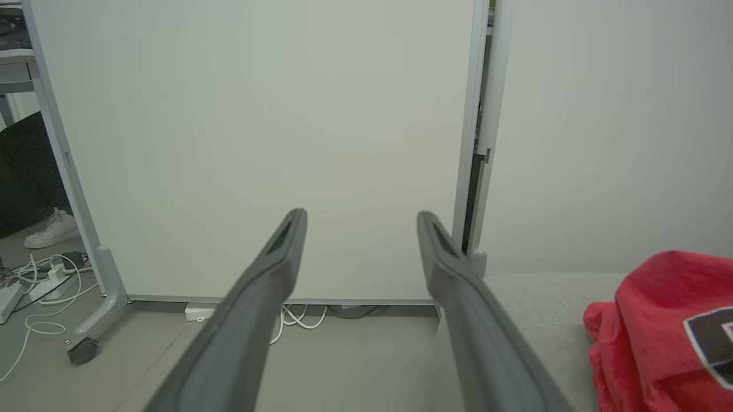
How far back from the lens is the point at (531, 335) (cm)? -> Looks like 31.8 cm.
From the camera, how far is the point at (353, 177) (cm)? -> That's 66.9 cm.
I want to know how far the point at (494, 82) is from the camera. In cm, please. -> Roughly 58.2 cm from the viewpoint.
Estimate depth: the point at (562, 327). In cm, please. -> Around 32.0 cm.
